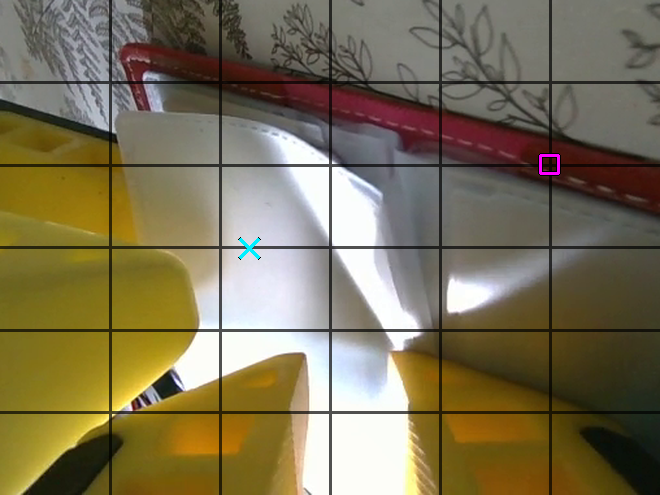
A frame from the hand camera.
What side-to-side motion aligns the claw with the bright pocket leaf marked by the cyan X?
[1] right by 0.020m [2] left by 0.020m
[2] left by 0.020m
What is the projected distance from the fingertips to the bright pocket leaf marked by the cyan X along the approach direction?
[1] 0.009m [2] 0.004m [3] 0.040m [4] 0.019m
[4] 0.019m
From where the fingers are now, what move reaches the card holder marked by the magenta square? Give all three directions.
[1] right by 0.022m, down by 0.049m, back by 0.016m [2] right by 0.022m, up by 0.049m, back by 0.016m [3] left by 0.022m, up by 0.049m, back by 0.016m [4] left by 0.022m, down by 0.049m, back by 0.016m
[2] right by 0.022m, up by 0.049m, back by 0.016m
